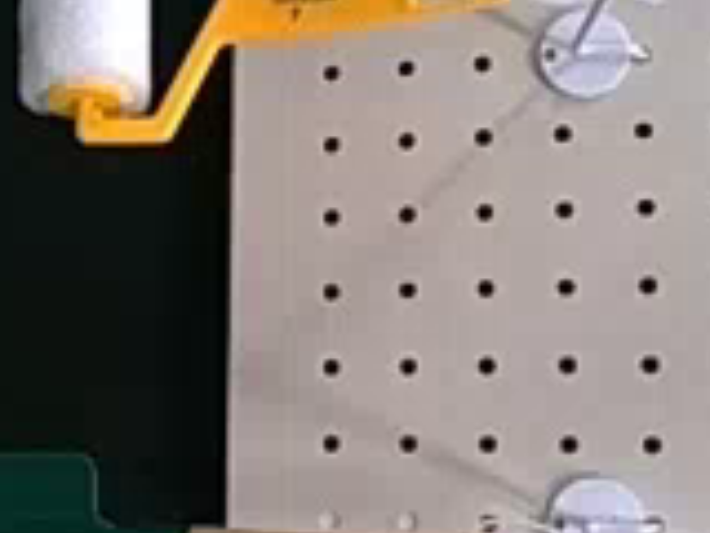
camera depth of point [166, 224]: 40.4 centimeters
distance from camera to point [690, 513]: 34.8 centimeters
distance between point [161, 268] and point [534, 379]: 15.8 centimeters
point [565, 33] z distance from camera: 38.0 centimeters
depth to point [534, 379]: 36.0 centimeters
point [161, 268] depth (from camera): 40.1 centimeters
